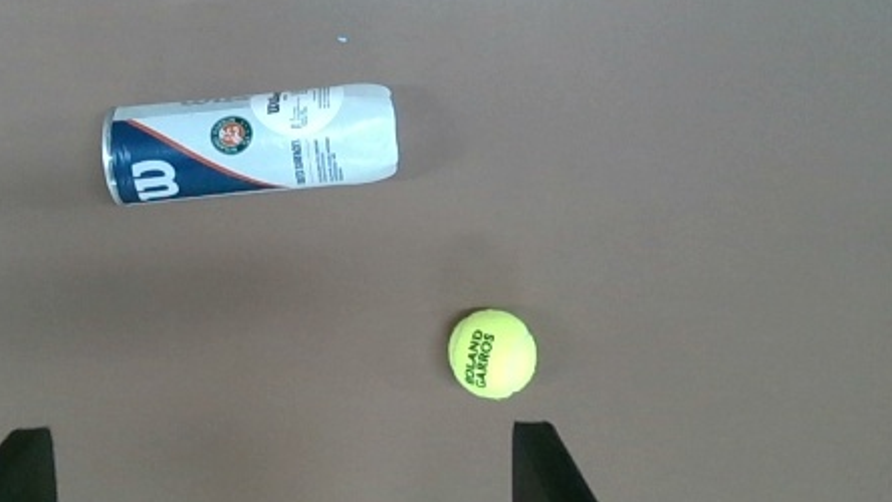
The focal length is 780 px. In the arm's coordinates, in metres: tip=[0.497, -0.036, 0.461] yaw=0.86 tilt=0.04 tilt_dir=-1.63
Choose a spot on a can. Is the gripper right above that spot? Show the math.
Can: pixel (324, 135)
Spot straight below the gripper: (333, 158)
Offset right in the image ≈ -0.007 m
Offset up in the image ≈ 0.017 m
Image right, in the arm's axes = (cos(yaw), sin(yaw)) = (cos(0.86), sin(0.86)) = (0.652, 0.758)
Image up, in the arm's axes = (-sin(yaw), cos(yaw)) = (-0.758, 0.652)
Move = offset right · image right + offset up · image up = -0.007 · (0.652, 0.758) + 0.017 · (-0.758, 0.652) = (-0.017, 0.006) m
Target = tip + move = (0.497, -0.036) + (-0.017, 0.006) = (0.480, -0.030) m
Distance to move = √((-0.017)² + 0.006²) = 0.018 m
Lined up (within 0.02 m)? 0.018 < 0.02, so yes
